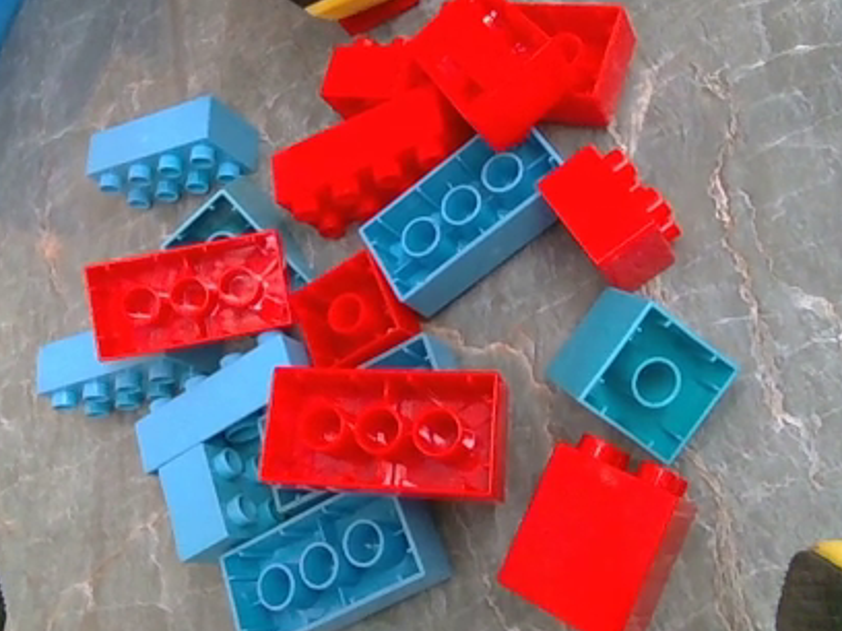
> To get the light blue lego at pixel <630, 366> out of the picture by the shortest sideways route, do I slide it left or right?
right
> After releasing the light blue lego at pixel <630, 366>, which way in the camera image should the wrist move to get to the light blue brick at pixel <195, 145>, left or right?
left
